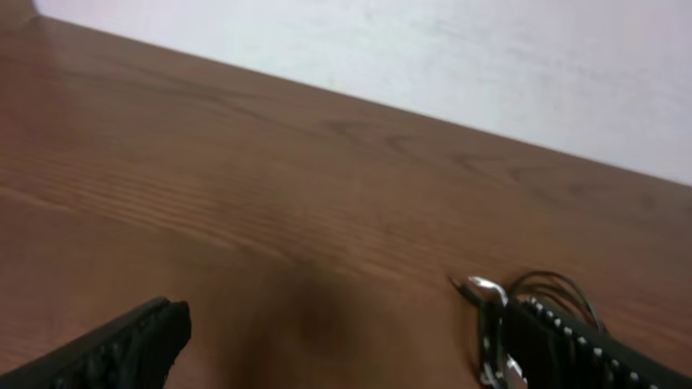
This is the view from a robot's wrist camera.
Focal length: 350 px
The spot at pixel (226, 177) lies at roughly 42 cm from the camera.
The spot at pixel (655, 155) lies at roughly 62 cm from the camera.
The spot at pixel (560, 356) lies at roughly 7 cm from the camera.
The spot at pixel (321, 128) lies at roughly 53 cm from the camera.
The spot at pixel (28, 177) lies at roughly 36 cm from the camera.
The spot at pixel (9, 200) lies at roughly 34 cm from the camera.
As the crow flies, the spot at pixel (560, 356) to the spot at pixel (542, 137) is 64 cm.
